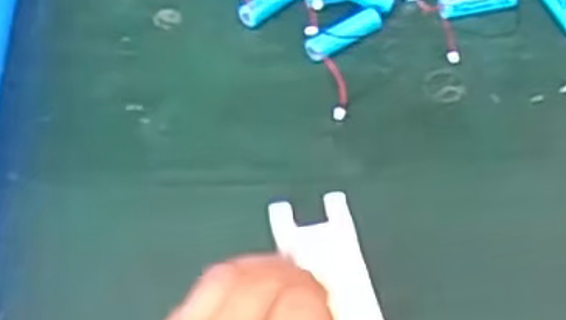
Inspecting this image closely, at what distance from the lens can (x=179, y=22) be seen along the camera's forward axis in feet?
1.928

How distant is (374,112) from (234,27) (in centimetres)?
10.7

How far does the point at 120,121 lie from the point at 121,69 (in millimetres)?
41

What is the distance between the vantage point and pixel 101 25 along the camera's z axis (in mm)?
587

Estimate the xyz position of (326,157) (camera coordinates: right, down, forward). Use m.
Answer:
(0.024, -0.001, 0.520)

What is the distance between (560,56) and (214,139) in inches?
8.43

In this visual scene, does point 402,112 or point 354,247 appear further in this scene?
point 402,112

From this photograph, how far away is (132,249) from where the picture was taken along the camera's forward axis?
19.92 inches

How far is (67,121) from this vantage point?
1.772 feet

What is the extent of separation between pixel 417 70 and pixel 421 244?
12.0 cm

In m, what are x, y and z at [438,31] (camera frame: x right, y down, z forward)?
(0.096, -0.079, 0.575)

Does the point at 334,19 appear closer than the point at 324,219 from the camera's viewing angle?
No

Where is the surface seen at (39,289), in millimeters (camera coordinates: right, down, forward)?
(-122, 65, 485)

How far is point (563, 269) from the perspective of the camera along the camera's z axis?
1.633 ft

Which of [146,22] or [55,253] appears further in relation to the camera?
[146,22]

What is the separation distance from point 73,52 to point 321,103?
0.507 feet

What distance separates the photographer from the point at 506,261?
1.628ft

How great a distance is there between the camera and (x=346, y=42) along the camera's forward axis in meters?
0.564

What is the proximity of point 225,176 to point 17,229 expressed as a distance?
0.112 m

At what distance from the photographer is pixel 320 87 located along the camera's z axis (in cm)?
54.9

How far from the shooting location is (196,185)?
0.526 m
